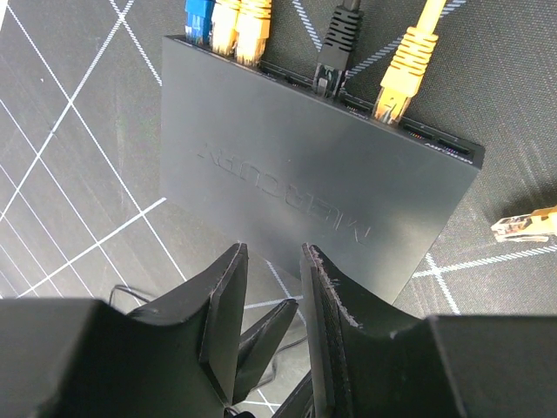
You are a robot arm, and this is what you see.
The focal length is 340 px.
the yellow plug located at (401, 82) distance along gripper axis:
0.037 metres
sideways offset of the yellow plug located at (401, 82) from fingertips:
right by 0.049 metres
